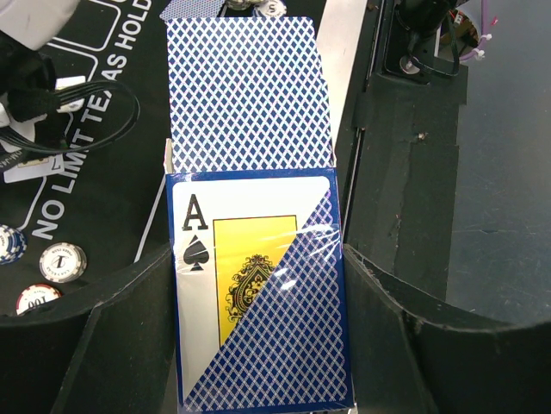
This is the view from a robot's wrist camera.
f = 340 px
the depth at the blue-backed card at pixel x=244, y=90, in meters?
0.136 m
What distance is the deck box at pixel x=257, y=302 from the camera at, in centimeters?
12.2 cm
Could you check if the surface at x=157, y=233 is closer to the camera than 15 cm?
no
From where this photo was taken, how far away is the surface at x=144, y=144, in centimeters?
40.0 cm
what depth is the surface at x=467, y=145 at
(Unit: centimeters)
45.6 cm
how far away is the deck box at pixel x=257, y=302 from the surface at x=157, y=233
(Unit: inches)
11.3 in
